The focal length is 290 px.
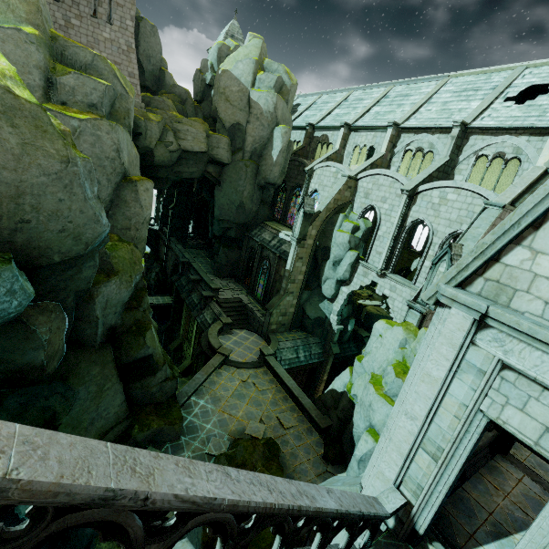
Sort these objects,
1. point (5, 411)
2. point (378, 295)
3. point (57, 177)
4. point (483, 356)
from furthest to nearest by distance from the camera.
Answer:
point (378, 295) → point (5, 411) → point (57, 177) → point (483, 356)

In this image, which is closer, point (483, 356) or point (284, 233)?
point (483, 356)

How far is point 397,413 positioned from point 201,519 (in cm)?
503

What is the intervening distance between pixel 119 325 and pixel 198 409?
23.2 feet

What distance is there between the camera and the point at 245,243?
32.7 metres

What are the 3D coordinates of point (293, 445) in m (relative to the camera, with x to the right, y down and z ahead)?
(1.09, 9.84, 16.93)

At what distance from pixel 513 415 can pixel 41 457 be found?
6058mm

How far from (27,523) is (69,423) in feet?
45.3

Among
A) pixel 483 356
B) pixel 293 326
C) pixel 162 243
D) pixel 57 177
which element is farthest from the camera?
pixel 162 243

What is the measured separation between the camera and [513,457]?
10490mm

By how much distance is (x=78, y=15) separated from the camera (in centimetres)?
2090

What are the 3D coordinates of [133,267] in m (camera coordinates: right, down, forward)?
(-6.94, -0.35, 14.56)

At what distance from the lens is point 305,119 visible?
122ft

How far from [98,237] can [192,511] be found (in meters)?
10.00

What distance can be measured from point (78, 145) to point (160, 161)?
11.1 metres

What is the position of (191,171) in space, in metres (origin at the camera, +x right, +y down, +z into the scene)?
(-7.86, -9.81, 27.90)

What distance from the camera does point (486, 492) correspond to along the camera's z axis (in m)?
8.89

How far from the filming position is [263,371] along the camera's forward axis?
22454 mm

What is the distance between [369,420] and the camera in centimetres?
1410

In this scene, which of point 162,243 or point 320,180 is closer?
point 320,180

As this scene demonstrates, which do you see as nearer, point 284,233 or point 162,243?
point 284,233

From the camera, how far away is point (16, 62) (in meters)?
12.4

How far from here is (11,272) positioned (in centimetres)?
772
